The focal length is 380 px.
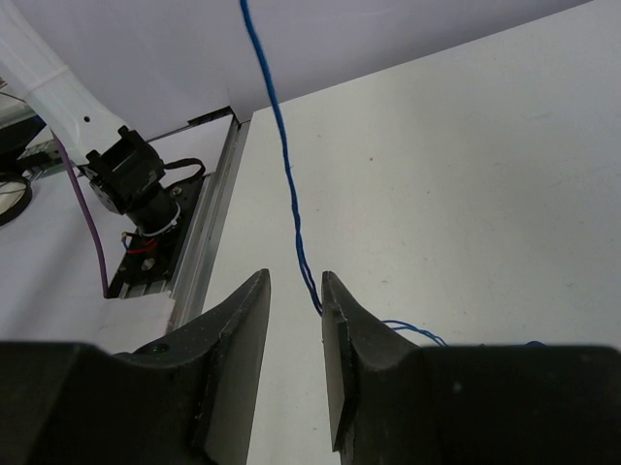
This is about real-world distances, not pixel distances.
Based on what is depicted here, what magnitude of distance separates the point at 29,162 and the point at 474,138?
97.8 cm

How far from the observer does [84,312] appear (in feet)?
1.613

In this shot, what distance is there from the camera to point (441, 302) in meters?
0.329

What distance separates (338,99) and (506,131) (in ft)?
0.960

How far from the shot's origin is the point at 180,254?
1.641ft

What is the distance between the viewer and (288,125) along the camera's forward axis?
641 millimetres

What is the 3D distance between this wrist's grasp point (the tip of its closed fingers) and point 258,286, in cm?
2.7

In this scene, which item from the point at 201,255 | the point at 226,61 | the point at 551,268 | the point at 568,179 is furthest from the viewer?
the point at 226,61

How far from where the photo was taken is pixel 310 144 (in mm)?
576

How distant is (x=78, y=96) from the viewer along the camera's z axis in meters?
0.410

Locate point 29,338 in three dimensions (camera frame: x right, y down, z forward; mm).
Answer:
(-370, 132, 494)

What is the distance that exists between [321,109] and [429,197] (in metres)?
0.300

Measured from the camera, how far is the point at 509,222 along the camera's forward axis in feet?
1.183

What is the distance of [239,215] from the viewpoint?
517mm

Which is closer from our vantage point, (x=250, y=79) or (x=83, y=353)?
(x=83, y=353)

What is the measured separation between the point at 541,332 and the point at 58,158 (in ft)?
3.385

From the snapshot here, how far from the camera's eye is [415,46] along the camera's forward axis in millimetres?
666

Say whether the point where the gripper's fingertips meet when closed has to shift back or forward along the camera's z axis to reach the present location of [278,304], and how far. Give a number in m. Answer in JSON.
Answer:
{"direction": "forward", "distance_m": 0.240}

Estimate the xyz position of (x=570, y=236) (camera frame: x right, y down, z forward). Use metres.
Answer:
(0.227, -0.001, 0.329)

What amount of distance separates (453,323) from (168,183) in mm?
512

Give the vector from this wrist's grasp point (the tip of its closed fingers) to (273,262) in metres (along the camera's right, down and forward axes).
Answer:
(-0.037, 0.011, 0.285)

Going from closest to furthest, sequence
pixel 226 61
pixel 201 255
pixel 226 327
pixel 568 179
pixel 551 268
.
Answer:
pixel 226 327 < pixel 551 268 < pixel 568 179 < pixel 201 255 < pixel 226 61

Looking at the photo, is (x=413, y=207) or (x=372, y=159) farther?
(x=372, y=159)

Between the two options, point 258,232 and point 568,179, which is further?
point 258,232

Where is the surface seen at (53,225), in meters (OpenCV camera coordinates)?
(-0.477, -0.024, 0.698)

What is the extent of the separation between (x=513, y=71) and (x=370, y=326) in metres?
0.570

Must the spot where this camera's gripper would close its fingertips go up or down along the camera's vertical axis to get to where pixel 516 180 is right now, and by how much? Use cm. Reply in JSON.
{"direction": "up", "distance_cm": 7.6}
